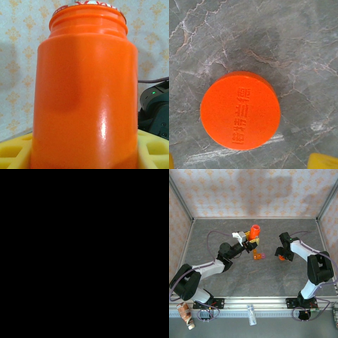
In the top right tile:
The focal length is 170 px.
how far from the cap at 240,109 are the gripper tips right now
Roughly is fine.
3 centimeters
